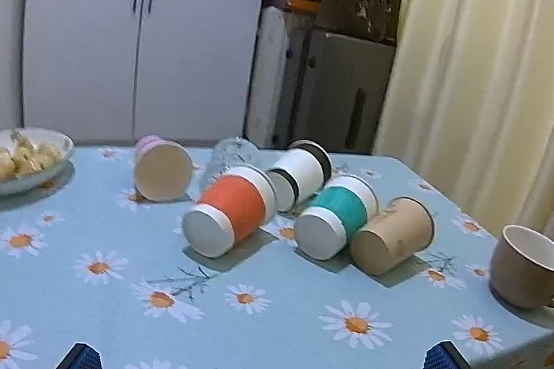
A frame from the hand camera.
Which side of the beige mug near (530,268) needs a block so the teal-sleeved cup near (345,204) can't slide sideways into it, right or left, from the camera's view?
Answer:
left
A person stands across from the camera looking straight at it. To that person, is the tan paper cup near (402,230) on the right or left side of the beige mug?
Answer:
right
